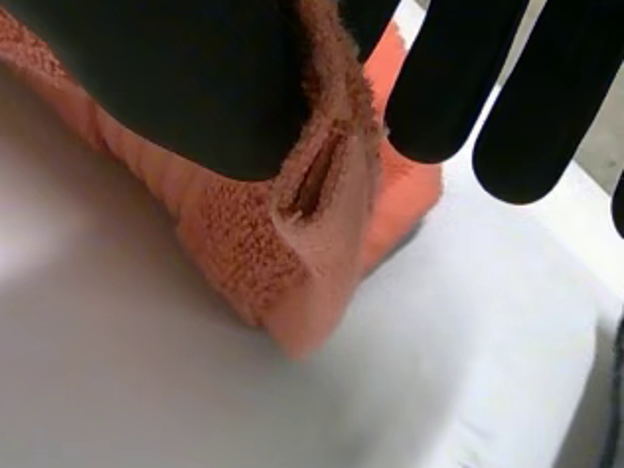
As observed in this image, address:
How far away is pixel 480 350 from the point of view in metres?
0.276

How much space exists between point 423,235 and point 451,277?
0.072 feet

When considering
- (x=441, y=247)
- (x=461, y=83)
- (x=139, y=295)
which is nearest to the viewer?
(x=461, y=83)

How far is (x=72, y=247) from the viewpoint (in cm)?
18.9

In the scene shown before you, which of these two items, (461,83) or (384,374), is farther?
(384,374)

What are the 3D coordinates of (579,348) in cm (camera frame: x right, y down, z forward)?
(11.7, 5.0, 32.8)

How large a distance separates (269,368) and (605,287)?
0.262 metres

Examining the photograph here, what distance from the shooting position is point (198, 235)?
199mm

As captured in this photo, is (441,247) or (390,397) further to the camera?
(441,247)

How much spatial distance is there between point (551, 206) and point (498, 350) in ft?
0.635

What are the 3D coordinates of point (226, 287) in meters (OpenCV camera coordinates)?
(-0.021, 0.013, 0.198)

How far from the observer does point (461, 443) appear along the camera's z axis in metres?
0.231

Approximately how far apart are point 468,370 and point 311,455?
0.089 m

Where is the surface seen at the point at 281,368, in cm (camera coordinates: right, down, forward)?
(-0.7, 3.5, 20.5)

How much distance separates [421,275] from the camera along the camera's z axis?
28.6 cm

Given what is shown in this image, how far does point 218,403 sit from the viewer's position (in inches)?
7.25

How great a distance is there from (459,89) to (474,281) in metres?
0.188

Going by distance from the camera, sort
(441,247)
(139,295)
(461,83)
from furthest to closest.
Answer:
1. (441,247)
2. (139,295)
3. (461,83)

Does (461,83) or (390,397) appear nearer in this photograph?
(461,83)

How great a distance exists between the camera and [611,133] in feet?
1.928

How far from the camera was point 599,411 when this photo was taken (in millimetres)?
298

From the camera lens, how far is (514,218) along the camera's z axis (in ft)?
1.296

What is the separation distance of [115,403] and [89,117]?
80 mm
